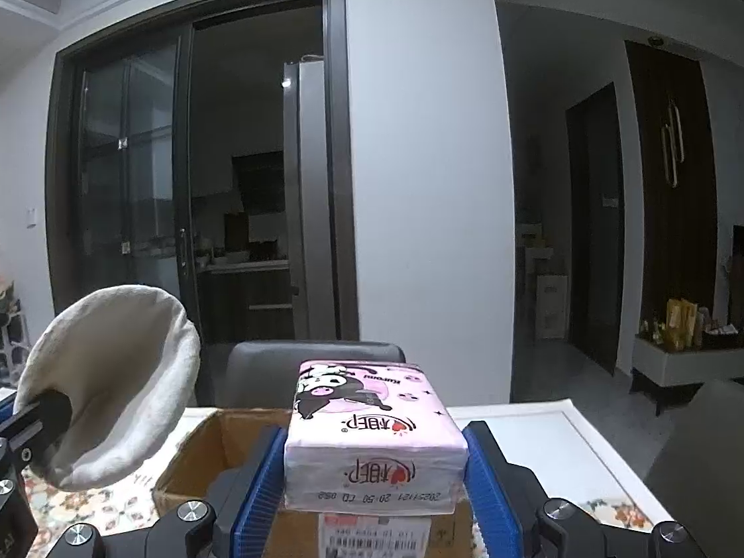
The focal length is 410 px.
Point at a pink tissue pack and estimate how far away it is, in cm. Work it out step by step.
Pixel: (373, 429)
Edges: (288, 434), (466, 443)
Size in pixels = sqrt((466 - 288)^2 + (443 - 434)^2) = 178 px
Actual size ≈ 4.9 cm
Depth = focal length * actual size / size in pixels = 410 * 4.9 / 178 = 11.3 cm
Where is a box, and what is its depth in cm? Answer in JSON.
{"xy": [340, 555], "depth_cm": 24.9}
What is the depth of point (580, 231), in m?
3.085
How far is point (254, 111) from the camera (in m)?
3.249
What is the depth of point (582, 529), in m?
0.069
